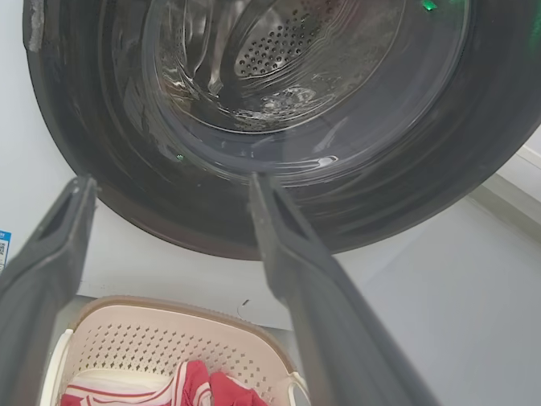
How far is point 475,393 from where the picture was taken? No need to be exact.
about 96cm
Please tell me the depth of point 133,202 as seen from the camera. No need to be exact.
about 43cm
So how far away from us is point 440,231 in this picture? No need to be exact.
about 143cm
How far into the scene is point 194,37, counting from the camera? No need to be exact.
about 38cm
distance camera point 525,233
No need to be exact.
about 176cm
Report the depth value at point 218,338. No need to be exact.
about 58cm
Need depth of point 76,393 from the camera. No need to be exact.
about 51cm
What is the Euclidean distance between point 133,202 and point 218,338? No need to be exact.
about 25cm
